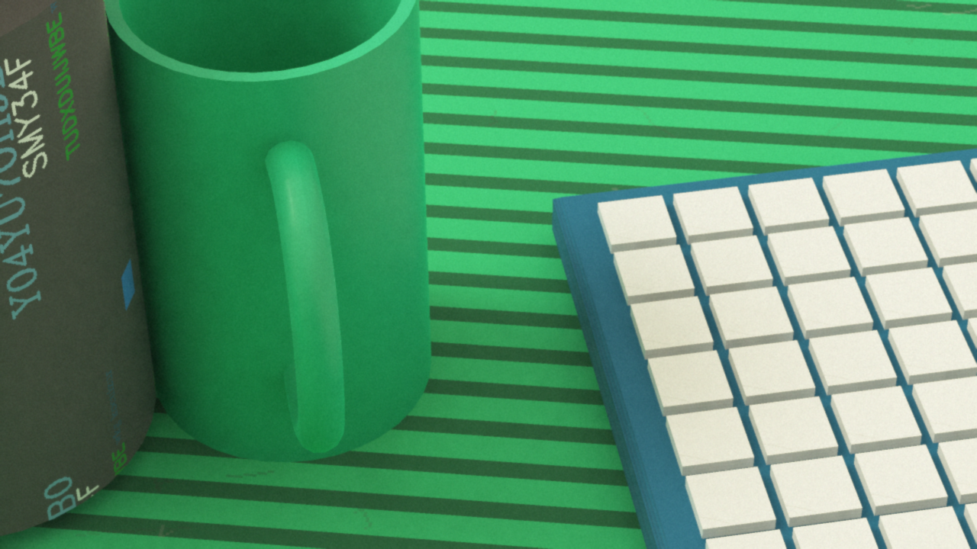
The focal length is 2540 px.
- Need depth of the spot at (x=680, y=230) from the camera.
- The camera is 618 mm from the spot at (x=680, y=230).
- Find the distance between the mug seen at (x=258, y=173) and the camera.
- 524 mm or so.
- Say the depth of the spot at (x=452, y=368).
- Approximately 603 mm.
